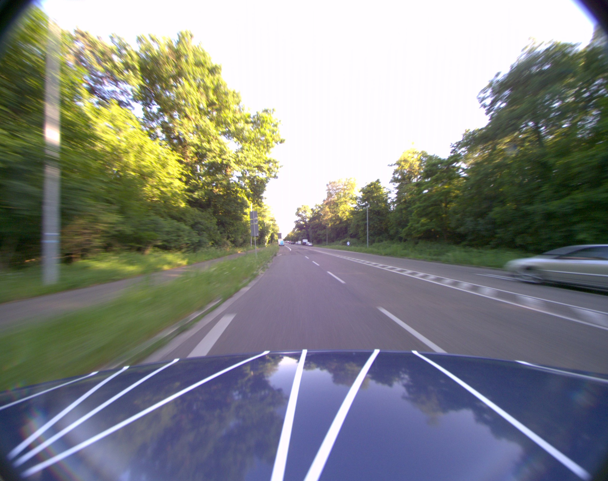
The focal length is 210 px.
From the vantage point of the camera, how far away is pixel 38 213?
6.09 m

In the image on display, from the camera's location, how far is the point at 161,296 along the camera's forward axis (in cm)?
525

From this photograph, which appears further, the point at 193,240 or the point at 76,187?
the point at 193,240

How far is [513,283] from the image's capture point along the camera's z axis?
8.25 metres

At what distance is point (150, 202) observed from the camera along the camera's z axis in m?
18.4

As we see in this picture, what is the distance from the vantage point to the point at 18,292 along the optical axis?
5.54 m

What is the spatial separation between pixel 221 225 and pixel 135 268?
18974 mm

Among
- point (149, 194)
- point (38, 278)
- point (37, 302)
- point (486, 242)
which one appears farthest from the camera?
point (486, 242)

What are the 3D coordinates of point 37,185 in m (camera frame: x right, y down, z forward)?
(-7.70, -1.64, 6.15)

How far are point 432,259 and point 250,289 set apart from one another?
16.3m

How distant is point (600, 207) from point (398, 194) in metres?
32.2

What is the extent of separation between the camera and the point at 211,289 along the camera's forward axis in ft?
22.1

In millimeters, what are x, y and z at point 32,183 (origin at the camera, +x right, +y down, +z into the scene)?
(-7874, -1715, 6157)

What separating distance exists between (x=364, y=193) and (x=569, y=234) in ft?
141

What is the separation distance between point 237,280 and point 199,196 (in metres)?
15.3

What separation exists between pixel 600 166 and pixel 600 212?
8.26 feet

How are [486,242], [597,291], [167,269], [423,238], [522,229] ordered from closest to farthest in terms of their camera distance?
[597,291] < [167,269] < [522,229] < [486,242] < [423,238]

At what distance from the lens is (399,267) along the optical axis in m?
12.6

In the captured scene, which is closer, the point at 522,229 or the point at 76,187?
the point at 76,187

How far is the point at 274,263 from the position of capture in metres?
16.7

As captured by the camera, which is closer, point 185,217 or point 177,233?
point 177,233

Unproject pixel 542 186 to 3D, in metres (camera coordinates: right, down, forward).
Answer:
(19.28, -4.58, 17.34)

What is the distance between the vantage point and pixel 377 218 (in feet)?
149
